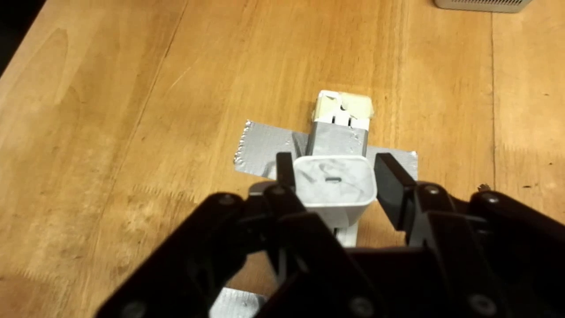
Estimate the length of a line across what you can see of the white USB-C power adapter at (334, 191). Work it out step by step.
True size ≈ 3.9 cm
Edge pixels: (333, 155), (336, 227)
Size in the image = √((336 - 333)² + (227 - 155)²) = 72 px
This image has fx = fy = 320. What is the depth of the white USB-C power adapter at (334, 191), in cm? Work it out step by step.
Depth = focal length × true size / size in the image = 320 × 3.9 / 72 = 17.3 cm
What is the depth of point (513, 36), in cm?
31.4
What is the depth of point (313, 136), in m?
0.252
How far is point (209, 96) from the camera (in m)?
0.300
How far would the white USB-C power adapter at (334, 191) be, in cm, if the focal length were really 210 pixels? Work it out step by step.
Depth = focal length × true size / size in the image = 210 × 3.9 / 72 = 11.4 cm
